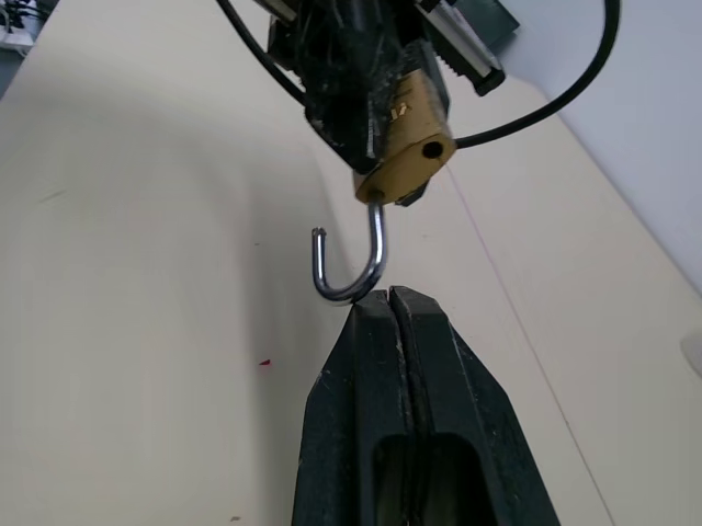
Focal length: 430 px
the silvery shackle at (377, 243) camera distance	95mm
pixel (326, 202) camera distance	343mm
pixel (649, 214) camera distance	589mm
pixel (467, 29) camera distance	134mm
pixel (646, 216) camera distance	593mm
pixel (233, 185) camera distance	309mm
